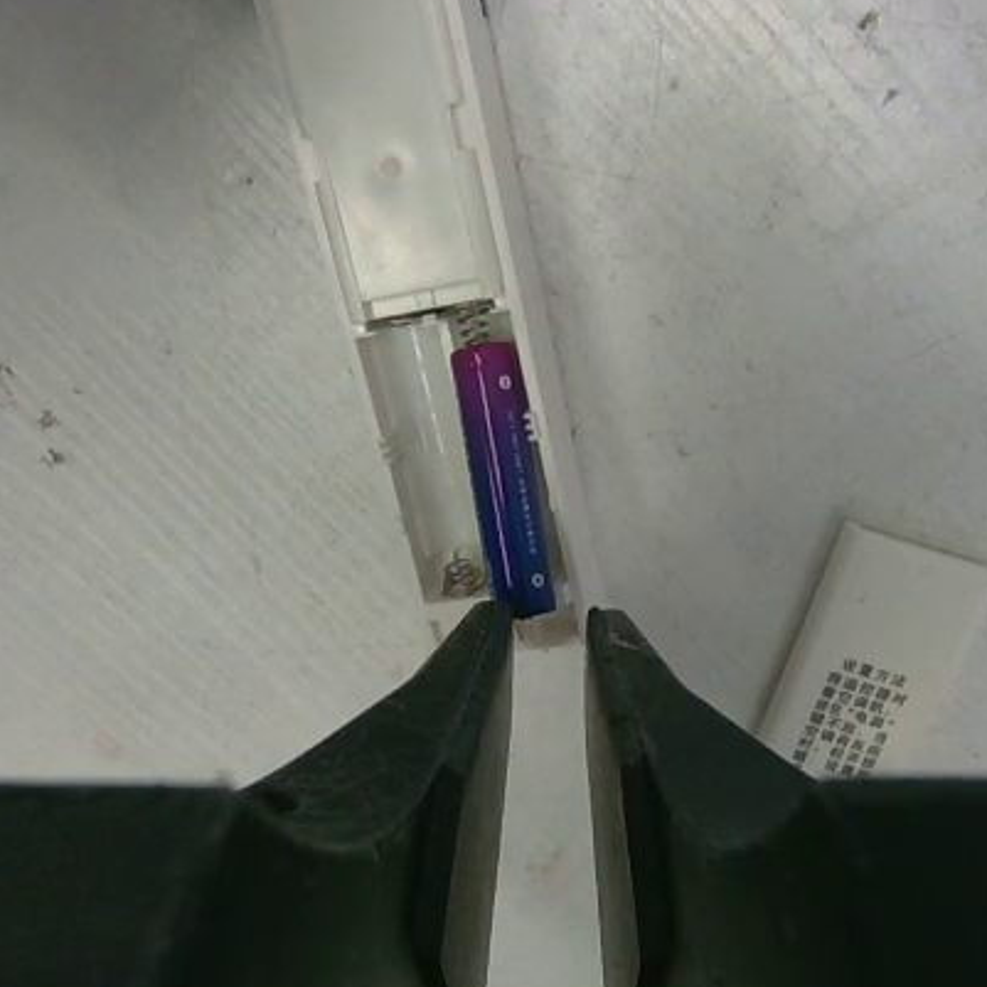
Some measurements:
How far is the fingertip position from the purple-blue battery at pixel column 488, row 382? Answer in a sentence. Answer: The gap is 4 centimetres.
